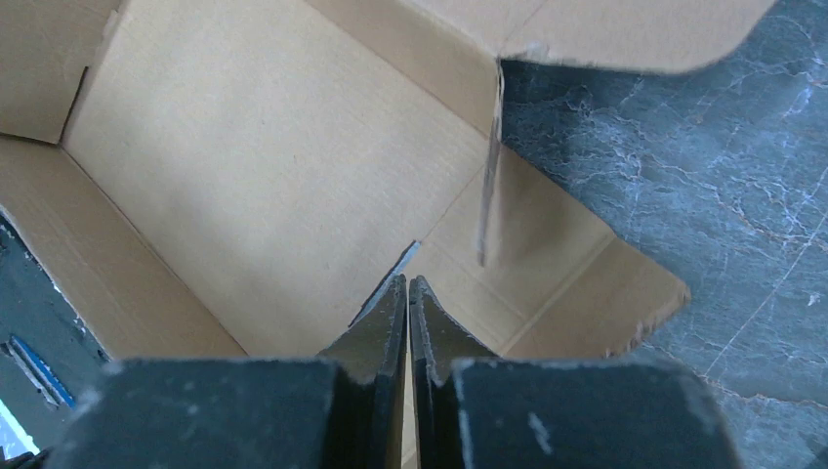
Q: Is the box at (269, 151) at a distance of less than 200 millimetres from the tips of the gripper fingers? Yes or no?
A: yes
